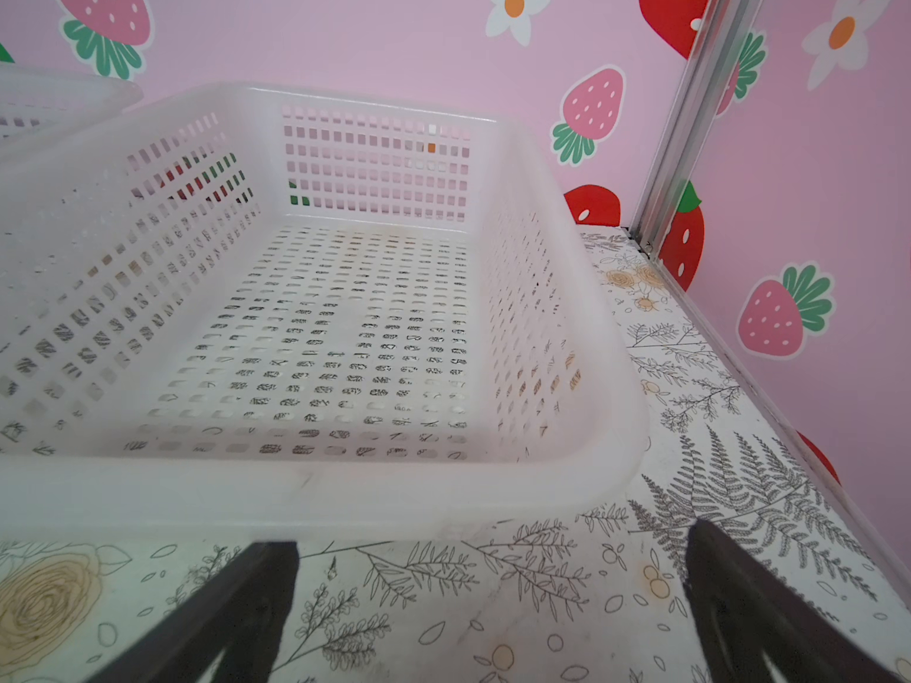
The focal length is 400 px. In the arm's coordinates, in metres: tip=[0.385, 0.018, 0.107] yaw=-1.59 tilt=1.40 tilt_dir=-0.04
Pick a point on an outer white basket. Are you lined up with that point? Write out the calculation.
Outer white basket: at (272, 325)
Spot straight below the gripper: (487, 545)
Error right in the picture ≈ -0.136 m
Error up in the picture ≈ 0.167 m
Picture right, in the arm's axes = (cos(yaw), sin(yaw)) = (cos(-1.59), sin(-1.59)) = (-0.019, -1.000)
Picture up, in the arm's axes = (-sin(yaw), cos(yaw)) = (1.000, -0.019)
Move = error right × picture right + error up × picture up = -0.136 × (-0.019, -1.000) + 0.167 × (1.000, -0.019) = (0.170, 0.133) m
Target = tip + move = (0.385, 0.018) + (0.170, 0.133) = (0.555, 0.151) m
Length of the move = √(0.170² + 0.133²) = 0.216 m
Lined up (within 0.02 m)? 0.216 ≥ 0.02, so no
